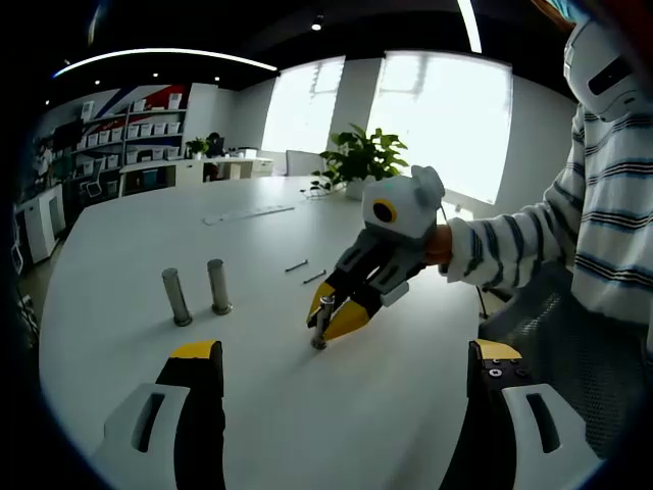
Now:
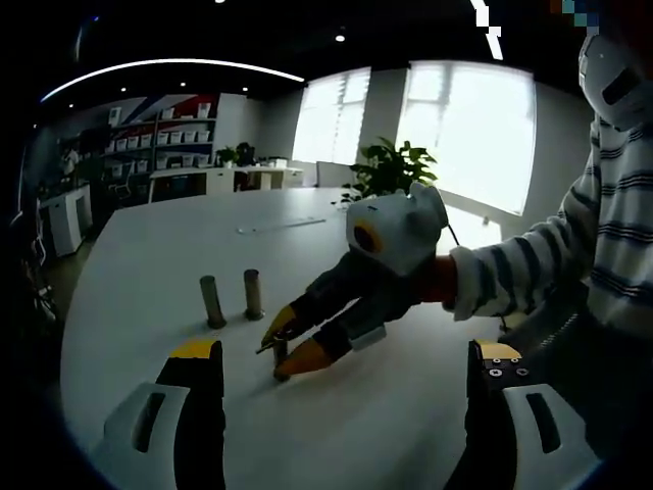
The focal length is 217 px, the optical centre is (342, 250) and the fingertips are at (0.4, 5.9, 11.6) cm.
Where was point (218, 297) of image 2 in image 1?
[182, 292]
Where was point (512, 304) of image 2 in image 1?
[500, 275]
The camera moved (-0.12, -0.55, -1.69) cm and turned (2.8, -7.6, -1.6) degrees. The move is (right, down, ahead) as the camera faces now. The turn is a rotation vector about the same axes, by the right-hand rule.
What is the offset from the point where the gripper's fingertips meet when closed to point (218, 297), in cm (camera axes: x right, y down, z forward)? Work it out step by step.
Same point in image 1: (182, 292)
Lens distortion: too large to triangulate
Estimated depth ≈ 21.8 cm
Right of the camera ≈ -14.4 cm
Down from the camera ≈ 5.5 cm
Offset = (right, down, depth) - fingertips = (-14.4, 5.5, 21.8) - (0.4, 5.9, 11.6) = (-14.8, -0.4, 10.2) cm
Would closing now pinch that exact spot? no
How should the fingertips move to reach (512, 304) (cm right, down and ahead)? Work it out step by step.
Same point in image 1: (500, 275)
Lens distortion: too large to triangulate
Estimated depth ≈ 18.8 cm
Right of the camera ≈ 19.7 cm
Down from the camera ≈ 6.3 cm
Offset = (right, down, depth) - fingertips = (19.7, 6.3, 18.8) - (0.4, 5.9, 11.6) = (19.3, 0.4, 7.2) cm
Would closing now pinch that exact spot? no
